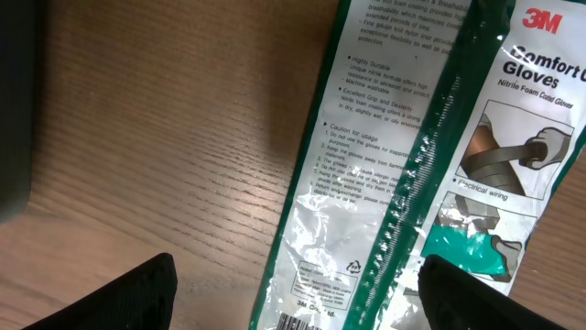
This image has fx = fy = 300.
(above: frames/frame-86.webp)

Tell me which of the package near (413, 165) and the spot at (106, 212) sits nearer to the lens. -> package near (413, 165)
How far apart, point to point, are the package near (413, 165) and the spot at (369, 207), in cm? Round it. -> 3
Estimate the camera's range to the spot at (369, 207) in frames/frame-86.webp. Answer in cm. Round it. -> 16
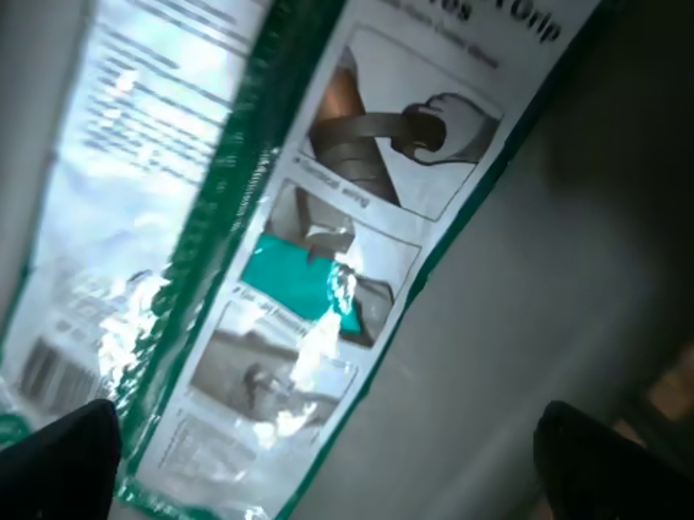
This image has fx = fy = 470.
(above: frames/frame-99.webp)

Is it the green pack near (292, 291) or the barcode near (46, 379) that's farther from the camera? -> barcode
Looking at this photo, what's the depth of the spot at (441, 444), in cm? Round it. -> 18
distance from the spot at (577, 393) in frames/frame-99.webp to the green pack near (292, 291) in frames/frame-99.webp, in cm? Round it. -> 10
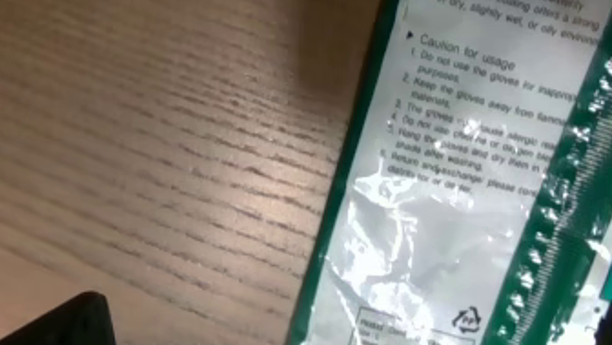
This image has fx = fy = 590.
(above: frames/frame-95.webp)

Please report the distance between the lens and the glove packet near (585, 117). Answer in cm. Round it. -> 14
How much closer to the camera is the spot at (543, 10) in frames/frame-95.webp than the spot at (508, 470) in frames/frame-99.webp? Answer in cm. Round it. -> 4
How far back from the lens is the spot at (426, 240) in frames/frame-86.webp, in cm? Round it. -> 16
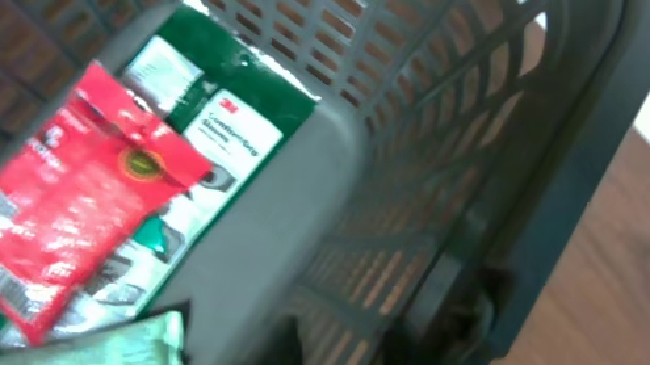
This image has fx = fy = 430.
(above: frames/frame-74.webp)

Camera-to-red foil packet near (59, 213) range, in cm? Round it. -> 30
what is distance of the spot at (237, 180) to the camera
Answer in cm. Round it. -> 35
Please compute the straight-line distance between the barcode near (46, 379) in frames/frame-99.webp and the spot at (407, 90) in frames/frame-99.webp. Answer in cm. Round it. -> 18
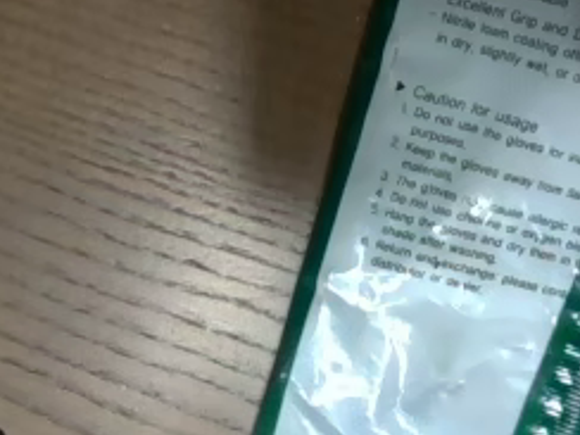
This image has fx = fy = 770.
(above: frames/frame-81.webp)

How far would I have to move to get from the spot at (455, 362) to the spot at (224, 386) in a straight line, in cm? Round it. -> 5
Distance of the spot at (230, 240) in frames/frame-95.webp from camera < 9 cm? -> No.
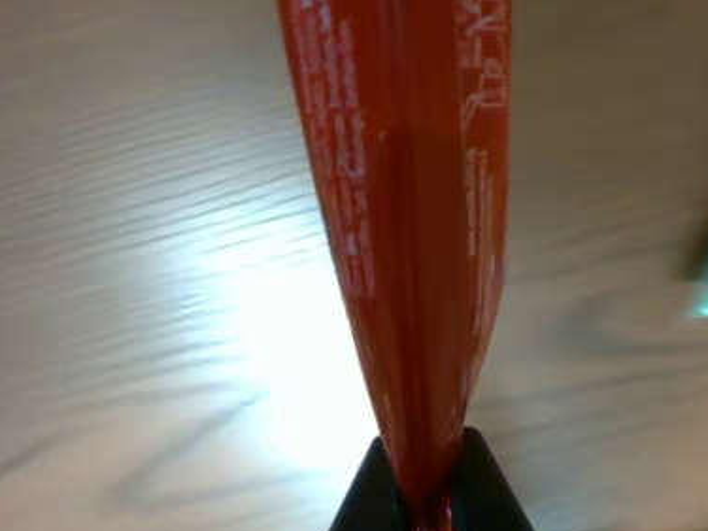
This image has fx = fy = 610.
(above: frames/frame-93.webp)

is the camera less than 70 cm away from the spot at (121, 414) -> Yes.
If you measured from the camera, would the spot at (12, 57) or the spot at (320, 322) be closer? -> spot at (12, 57)
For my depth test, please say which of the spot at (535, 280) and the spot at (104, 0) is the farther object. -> spot at (535, 280)
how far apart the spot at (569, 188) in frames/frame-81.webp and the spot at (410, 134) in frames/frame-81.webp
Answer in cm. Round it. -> 3
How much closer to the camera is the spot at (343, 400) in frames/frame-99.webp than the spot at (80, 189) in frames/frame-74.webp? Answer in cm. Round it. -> 13
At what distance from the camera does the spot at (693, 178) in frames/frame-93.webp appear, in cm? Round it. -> 25
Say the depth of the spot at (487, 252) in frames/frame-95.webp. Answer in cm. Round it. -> 16
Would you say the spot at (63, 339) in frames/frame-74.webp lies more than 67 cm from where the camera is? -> No.
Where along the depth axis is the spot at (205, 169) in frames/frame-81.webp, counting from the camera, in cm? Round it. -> 17
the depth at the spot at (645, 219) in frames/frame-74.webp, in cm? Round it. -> 43
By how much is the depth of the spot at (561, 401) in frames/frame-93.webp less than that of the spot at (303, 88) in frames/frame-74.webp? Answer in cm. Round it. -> 7
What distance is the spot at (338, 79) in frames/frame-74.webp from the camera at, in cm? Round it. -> 35
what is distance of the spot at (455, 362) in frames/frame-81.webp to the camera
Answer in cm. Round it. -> 16
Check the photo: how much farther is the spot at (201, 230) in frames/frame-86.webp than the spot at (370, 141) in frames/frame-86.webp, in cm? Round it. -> 3
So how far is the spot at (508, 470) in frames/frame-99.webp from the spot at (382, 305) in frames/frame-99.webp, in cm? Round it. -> 8
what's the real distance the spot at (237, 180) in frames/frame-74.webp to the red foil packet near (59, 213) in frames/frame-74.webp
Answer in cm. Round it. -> 12
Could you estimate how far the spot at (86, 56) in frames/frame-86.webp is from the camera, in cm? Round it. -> 16
